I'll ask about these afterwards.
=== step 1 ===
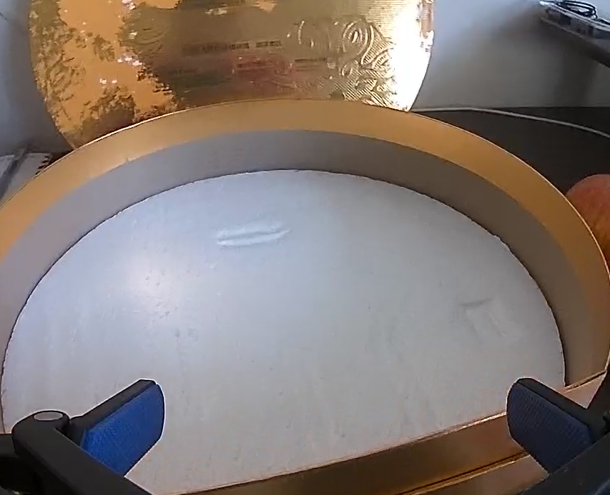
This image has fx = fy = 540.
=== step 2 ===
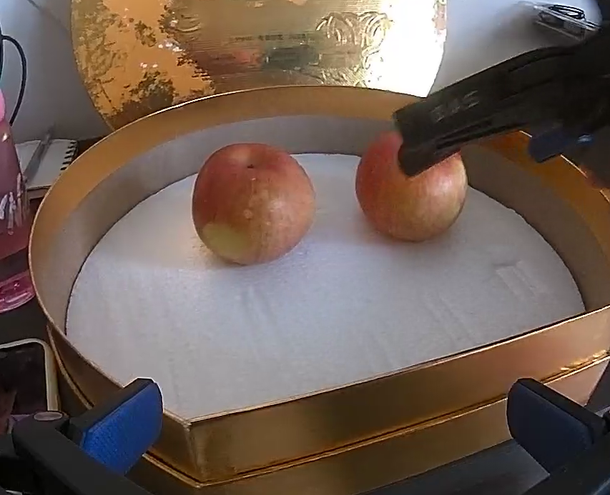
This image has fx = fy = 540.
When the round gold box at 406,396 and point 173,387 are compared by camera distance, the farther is point 173,387.
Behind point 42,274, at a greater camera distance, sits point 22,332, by 54 mm.
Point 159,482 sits 213 mm from the camera.
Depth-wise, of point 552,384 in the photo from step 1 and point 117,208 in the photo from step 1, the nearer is point 552,384 in the photo from step 1.
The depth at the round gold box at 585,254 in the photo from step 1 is 270 mm.
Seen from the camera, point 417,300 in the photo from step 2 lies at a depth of 334 mm.
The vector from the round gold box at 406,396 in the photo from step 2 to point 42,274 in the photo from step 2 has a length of 197 mm.
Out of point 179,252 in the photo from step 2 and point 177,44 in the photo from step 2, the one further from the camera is point 177,44 in the photo from step 2.
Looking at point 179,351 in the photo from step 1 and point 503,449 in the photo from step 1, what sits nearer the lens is point 503,449 in the photo from step 1.
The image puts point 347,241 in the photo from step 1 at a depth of 377 mm.
